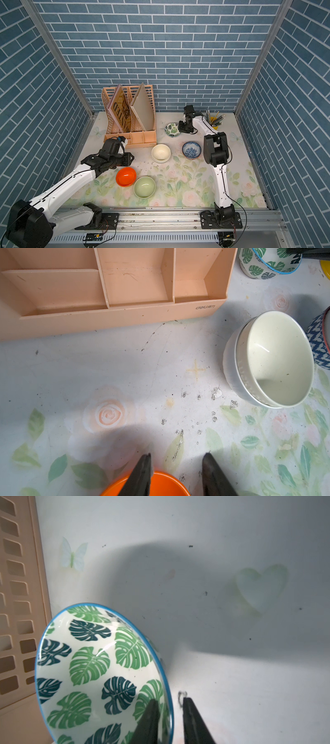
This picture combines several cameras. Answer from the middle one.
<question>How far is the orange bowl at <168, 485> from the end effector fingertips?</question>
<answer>About 3.4 inches</answer>
